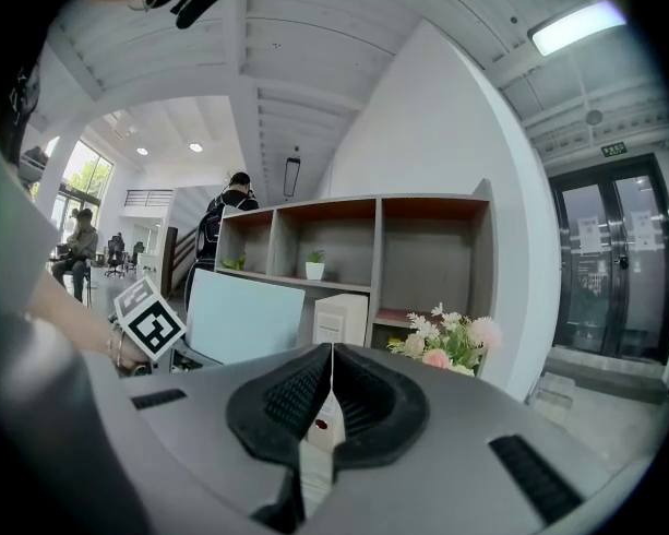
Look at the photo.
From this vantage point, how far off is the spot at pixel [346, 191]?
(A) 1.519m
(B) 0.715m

A

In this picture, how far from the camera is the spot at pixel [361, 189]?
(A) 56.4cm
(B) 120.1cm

B

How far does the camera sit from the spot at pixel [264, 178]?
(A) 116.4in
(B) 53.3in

A

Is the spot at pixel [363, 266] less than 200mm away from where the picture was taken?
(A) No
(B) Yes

A

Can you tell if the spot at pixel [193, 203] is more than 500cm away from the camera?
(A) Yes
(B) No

B

